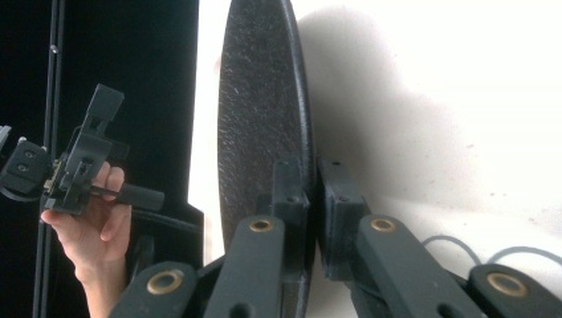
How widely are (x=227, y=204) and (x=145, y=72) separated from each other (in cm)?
100.4

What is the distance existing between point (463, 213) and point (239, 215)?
5.98 inches

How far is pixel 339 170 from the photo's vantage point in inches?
3.70

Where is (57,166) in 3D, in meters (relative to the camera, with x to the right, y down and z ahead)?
(-0.231, 0.007, 0.296)

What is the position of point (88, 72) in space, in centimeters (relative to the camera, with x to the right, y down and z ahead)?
(-68.9, -31.6, 102.6)

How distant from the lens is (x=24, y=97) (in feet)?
3.260

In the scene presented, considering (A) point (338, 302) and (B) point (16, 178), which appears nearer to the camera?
(A) point (338, 302)

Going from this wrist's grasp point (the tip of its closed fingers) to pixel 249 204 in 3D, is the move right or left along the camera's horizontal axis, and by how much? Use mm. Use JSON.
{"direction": "left", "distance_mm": 29}

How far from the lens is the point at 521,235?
0.078 meters

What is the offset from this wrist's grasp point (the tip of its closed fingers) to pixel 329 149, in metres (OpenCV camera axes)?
(0.018, -0.014, 0.043)

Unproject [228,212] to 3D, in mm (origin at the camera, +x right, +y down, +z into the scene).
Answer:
(-41, 42, 232)

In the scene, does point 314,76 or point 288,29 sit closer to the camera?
point 288,29

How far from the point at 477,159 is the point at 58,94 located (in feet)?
4.149

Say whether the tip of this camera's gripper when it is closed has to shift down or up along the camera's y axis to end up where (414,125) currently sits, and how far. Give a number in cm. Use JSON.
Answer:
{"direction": "up", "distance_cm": 2.1}

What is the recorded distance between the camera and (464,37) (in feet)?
0.294

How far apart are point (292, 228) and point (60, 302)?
4.881ft

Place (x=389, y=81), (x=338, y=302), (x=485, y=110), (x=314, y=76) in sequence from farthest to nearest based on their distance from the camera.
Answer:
(x=314, y=76) > (x=338, y=302) > (x=389, y=81) > (x=485, y=110)

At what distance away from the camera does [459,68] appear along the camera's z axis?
0.301 ft

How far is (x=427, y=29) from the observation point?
0.331 ft

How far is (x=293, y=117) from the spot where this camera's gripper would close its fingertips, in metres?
0.032

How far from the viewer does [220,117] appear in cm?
24.5

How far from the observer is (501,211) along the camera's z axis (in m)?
0.082

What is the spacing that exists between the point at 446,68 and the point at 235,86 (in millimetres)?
150

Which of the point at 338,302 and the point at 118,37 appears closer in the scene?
the point at 338,302

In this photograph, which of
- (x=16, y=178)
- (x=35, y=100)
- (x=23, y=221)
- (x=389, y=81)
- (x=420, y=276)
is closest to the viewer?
(x=420, y=276)

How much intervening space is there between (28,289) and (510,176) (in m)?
1.609

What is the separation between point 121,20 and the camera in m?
1.023
